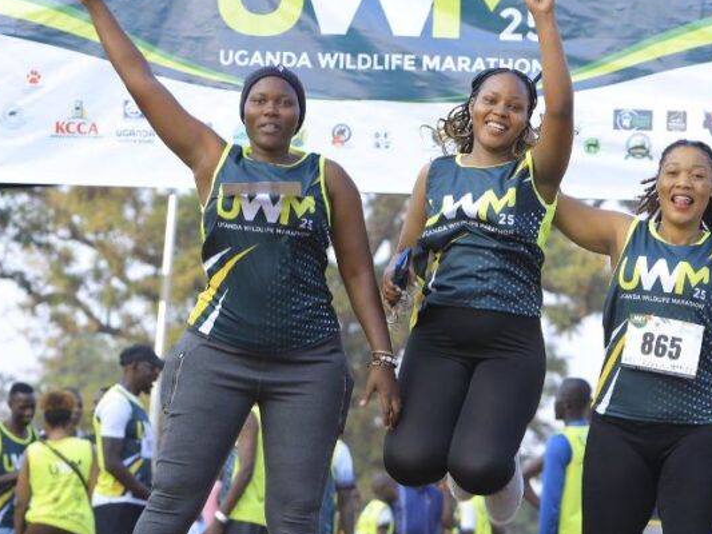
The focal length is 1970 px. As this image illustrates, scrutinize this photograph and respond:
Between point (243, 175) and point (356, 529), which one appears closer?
point (243, 175)

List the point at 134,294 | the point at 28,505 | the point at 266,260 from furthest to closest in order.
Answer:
the point at 134,294 → the point at 28,505 → the point at 266,260

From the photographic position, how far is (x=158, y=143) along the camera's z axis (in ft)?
34.5

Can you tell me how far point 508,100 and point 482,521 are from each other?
365 inches

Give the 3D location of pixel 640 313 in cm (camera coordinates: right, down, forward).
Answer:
(105, 17, 722)

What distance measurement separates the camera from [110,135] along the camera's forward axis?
10.5 m

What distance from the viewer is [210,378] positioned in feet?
22.5

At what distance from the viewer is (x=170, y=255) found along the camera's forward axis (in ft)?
102

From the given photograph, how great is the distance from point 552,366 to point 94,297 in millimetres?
8599

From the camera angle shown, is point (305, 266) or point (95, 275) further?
point (95, 275)

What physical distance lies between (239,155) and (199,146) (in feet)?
0.47

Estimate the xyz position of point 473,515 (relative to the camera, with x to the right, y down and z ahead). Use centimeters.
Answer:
(97, 205, 1612)

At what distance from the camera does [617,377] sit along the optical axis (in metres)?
7.21

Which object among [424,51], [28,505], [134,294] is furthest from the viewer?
[134,294]

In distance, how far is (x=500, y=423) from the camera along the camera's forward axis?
23.1 feet

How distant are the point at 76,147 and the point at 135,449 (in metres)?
2.90

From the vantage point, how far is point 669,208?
24.2 feet

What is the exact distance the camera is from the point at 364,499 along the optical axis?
39912mm

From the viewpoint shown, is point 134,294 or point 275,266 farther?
point 134,294

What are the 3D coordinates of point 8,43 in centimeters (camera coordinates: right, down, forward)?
(-185, -119, 1063)

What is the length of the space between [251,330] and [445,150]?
6.29ft

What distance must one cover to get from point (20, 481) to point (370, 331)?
6222mm

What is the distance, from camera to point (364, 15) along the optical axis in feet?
34.7
